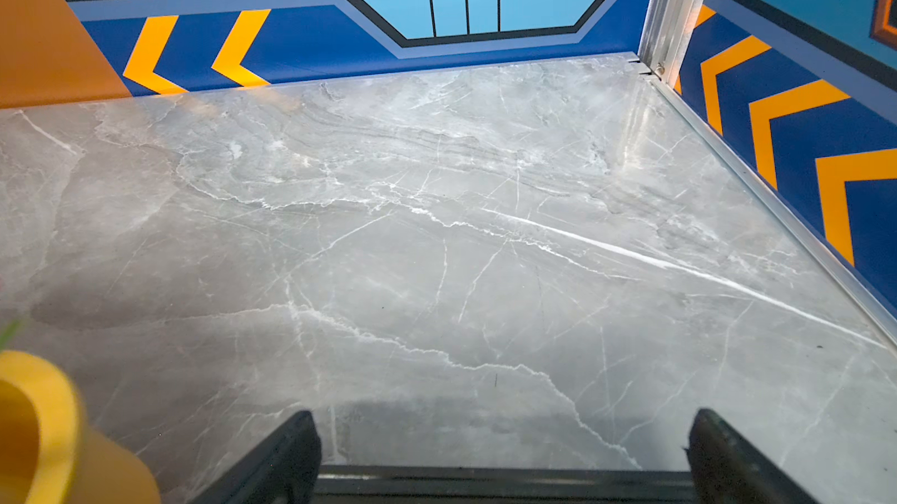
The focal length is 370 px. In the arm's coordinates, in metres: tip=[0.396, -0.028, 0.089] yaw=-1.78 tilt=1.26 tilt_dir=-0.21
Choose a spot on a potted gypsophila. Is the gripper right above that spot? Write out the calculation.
Potted gypsophila: at (67, 490)
Spot straight below the gripper: (504, 476)
Gap right in the picture ≈ -0.108 m
Gap up in the picture ≈ -0.012 m
Picture right, in the arm's axes = (cos(yaw), sin(yaw)) = (cos(-1.78), sin(-1.78)) = (-0.208, -0.978)
Picture up, in the arm's axes = (-sin(yaw), cos(yaw)) = (0.978, -0.208)
Move = gap right × picture right + gap up × picture up = -0.108 × (-0.208, -0.978) + (-0.012) × (0.978, -0.208) = (0.011, 0.108) m
New position = tip + move = (0.396, -0.028) + (0.011, 0.108) = (0.407, 0.080) m
Length of the move = √(0.011² + 0.108²) = 0.109 m
Lined up (within 0.02 m)? 0.109 ≥ 0.02, so no
